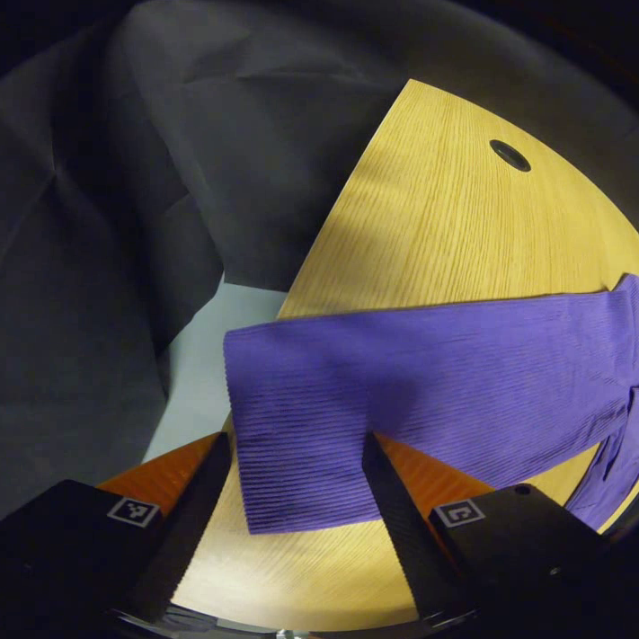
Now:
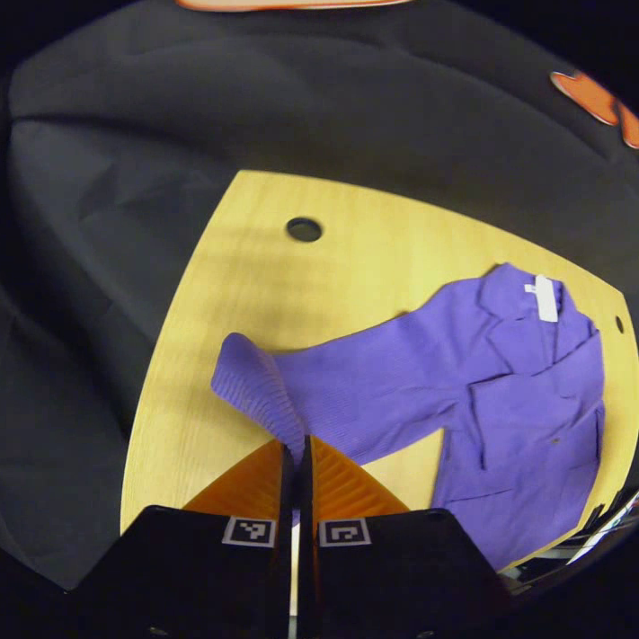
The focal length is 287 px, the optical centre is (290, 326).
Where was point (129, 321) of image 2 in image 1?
[201, 219]
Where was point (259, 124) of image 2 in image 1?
[463, 38]
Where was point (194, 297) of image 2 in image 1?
[400, 173]
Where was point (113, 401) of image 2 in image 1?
[155, 318]
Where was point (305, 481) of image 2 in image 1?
on the gripper
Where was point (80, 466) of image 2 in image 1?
[97, 402]
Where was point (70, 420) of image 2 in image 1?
[98, 339]
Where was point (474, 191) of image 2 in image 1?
[634, 193]
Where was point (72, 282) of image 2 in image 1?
[145, 165]
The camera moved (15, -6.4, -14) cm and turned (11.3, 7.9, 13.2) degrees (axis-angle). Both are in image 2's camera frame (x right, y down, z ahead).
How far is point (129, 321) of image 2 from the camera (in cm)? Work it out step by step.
Same point in image 1: (201, 219)
Lens distortion: too large to triangulate
Depth by eye: about 78.3 cm
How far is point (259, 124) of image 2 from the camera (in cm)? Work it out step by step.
Same point in image 1: (463, 38)
Lens distortion: too large to triangulate
Depth by eye: about 34.1 cm
